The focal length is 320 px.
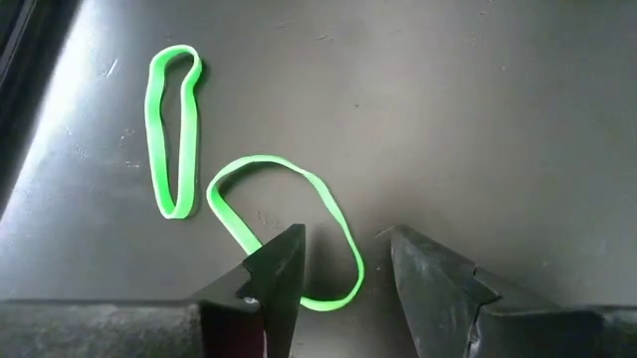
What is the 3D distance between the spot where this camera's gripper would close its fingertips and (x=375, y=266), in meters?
0.018

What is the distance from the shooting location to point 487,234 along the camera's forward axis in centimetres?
11.3

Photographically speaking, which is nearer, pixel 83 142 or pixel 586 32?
pixel 586 32

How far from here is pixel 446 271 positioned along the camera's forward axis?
7.1 cm

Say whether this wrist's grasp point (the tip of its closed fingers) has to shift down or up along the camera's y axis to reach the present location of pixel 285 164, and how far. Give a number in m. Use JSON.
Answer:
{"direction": "up", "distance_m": 0.026}

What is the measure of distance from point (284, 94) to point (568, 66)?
108 mm

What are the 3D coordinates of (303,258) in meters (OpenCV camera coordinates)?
(-0.005, 0.022, 0.095)

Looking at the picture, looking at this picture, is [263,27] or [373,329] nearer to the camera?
[373,329]

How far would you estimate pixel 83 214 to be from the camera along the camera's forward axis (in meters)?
0.146

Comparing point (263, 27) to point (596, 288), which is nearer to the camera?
point (596, 288)

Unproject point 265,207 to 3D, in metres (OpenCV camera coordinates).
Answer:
(-0.023, 0.010, 0.130)

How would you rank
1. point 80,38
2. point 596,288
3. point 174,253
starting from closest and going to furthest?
point 596,288 → point 174,253 → point 80,38

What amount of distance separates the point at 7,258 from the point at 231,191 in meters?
0.115

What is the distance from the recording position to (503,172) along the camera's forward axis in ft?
0.378

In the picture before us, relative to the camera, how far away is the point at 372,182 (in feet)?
0.406

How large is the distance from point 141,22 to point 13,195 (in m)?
0.105

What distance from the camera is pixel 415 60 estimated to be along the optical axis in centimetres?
12.8

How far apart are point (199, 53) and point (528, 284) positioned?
162mm

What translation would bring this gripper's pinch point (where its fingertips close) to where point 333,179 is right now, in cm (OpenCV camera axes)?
(-0.5, -2.0, 1.7)

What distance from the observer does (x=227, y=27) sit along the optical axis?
147 mm

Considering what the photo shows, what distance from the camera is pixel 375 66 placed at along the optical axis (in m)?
0.131

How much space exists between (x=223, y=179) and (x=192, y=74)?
0.049m

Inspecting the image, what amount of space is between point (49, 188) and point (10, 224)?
0.084 feet

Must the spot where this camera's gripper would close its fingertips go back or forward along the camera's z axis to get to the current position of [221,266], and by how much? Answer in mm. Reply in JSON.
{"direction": "forward", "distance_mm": 20}

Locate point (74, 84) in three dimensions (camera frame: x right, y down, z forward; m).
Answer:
(-0.123, -0.049, 0.158)

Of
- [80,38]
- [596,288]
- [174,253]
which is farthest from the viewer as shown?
[80,38]

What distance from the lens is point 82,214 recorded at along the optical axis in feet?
0.478
